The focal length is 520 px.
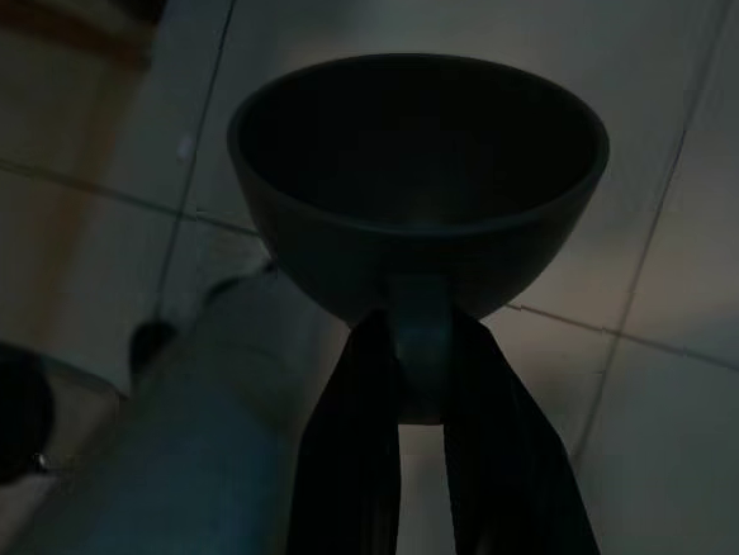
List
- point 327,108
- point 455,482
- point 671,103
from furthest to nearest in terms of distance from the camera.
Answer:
point 671,103
point 327,108
point 455,482

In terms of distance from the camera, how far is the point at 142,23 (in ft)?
2.09

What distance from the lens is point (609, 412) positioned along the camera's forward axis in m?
0.63

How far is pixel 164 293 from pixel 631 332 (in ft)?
1.89

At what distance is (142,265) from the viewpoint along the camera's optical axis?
0.64 metres

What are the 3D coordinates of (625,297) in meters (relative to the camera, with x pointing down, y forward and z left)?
(0.023, 0.622, -0.308)

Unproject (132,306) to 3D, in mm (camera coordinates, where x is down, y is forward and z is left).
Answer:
(36, 644, 301)

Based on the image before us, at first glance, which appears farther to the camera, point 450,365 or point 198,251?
point 198,251

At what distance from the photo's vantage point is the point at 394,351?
0.09 meters

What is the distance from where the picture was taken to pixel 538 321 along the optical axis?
635 millimetres

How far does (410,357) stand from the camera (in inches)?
3.38

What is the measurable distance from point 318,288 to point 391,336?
0.114 ft

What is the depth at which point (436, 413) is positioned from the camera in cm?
8.9

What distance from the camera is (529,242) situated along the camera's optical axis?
10.1cm

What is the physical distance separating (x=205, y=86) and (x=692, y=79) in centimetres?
59.3

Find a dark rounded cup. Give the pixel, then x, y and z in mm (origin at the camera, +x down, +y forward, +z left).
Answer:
(421, 179), at (-33, 169, -17)

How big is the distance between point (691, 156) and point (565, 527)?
0.68m

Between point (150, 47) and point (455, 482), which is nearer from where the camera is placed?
point (455, 482)
